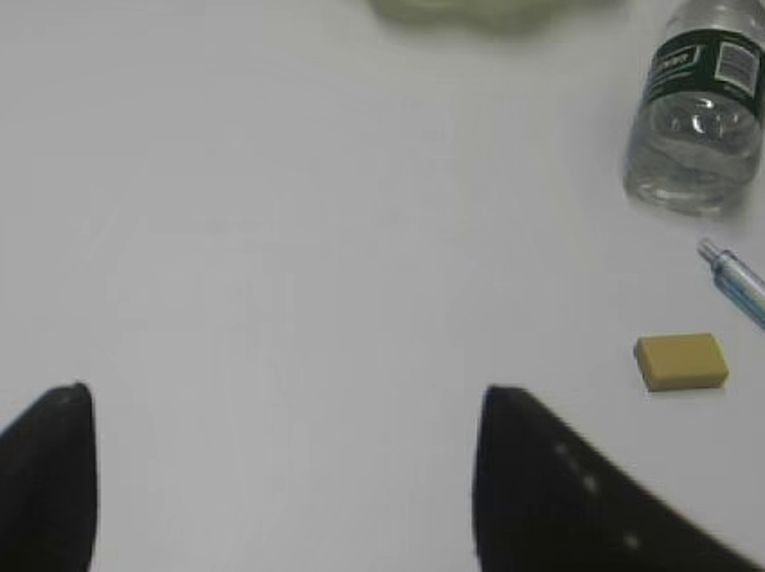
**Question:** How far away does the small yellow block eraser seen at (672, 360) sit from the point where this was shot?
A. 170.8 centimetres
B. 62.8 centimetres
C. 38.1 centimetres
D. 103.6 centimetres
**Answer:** C. 38.1 centimetres

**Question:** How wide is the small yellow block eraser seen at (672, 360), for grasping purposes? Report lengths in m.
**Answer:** 0.022 metres

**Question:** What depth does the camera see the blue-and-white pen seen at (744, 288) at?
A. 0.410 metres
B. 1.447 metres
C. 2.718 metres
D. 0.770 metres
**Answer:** A. 0.410 metres

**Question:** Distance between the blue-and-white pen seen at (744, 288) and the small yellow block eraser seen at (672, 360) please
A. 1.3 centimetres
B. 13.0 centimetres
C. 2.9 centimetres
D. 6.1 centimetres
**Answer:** D. 6.1 centimetres

